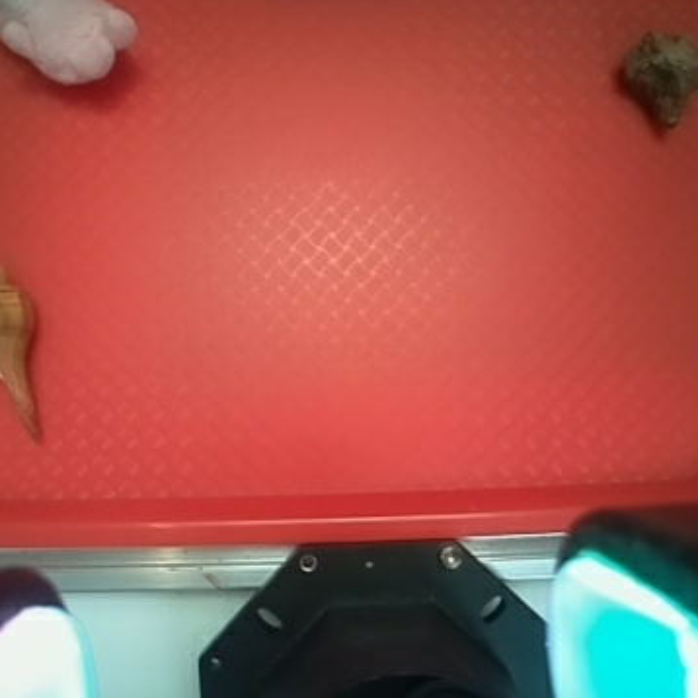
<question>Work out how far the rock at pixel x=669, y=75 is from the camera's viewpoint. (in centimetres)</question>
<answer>28.0</answer>
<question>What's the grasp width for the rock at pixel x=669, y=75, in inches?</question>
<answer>1.4</answer>
